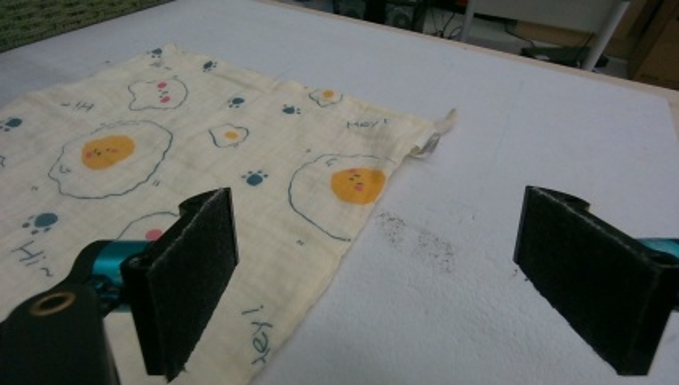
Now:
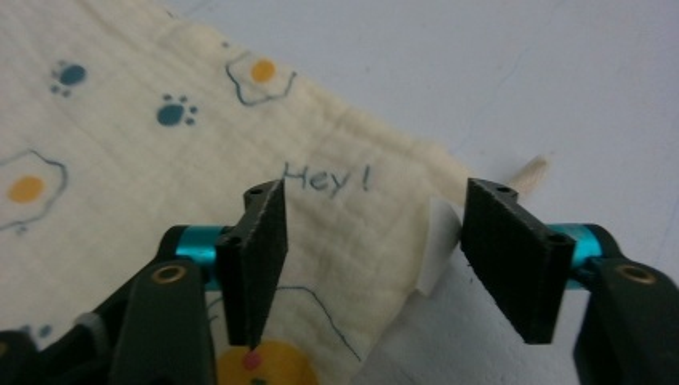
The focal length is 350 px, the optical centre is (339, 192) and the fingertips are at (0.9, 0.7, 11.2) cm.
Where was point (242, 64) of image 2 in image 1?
[317, 93]
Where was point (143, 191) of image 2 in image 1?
[286, 134]
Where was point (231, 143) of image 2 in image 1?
[320, 117]
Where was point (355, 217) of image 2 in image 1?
[384, 132]
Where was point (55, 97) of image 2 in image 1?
[231, 108]
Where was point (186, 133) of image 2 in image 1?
[298, 116]
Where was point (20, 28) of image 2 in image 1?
[205, 89]
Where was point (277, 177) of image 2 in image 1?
[345, 125]
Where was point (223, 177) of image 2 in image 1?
[320, 127]
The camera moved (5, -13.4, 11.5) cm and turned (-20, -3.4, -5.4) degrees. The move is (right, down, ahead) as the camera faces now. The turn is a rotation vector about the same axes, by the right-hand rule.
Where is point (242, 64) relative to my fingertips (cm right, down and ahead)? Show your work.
Same point in image 1: (317, 93)
Lens distortion: small
With the camera's turn undone = (317, 93) rotated by (20, 3.4, 5.4) degrees = (354, -61)
Shift in y = -61 - 64 = -125 px
Pixels from centre = -61 - 192 = -253 px
Depth = (focal length * move down - pixels from centre * move ahead) / shift = (350 * (-13.4) - (-253) * 11.5) / (-125) = (-4690 - (-2909.5)) / (-125) = -1780.5 / (-125) = 14.2 cm
Right of the camera = (x - centre x) * depth / focal length = (242 - 339) * 14.2 / 350 = -3.9 cm
Down from the camera = (y - centre y) * depth / focal length = (64 - 192) * 14.2 / 350 = -5.2 cm
Offset = (right, down, depth) - fingertips = (-3.9, -5.2, 14.2) - (0.9, 0.7, 11.2) = (-4.8, -5.9, 3.0) cm
If I closed now, would that point be between the fingertips? no
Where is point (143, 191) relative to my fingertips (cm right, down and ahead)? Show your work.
Same point in image 1: (286, 134)
Lens distortion: small
With the camera's turn undone = (286, 134) rotated by (20, 3.4, 5.4) degrees = (314, -9)
Shift in y = -9 - 191 = -200 px
Pixels from centre = -9 - 192 = -201 px
Depth = (focal length * move down - pixels from centre * move ahead) / shift = (350 * (-13.4) - (-201) * 11.5) / (-200) = (-4690 - (-2311.5)) / (-200) = -2378.5 / (-200) = 11.9 cm
Right of the camera = (x - centre x) * depth / focal length = (143 - 339) * 11.9 / 350 = -6.7 cm
Down from the camera = (y - centre y) * depth / focal length = (191 - 192) * 11.9 / 350 = 0.0 cm
Offset = (right, down, depth) - fingertips = (-6.7, 0.0, 11.9) - (0.9, 0.7, 11.2) = (-7.6, -0.7, 0.7) cm
If I closed now, would that point be between the fingertips? no
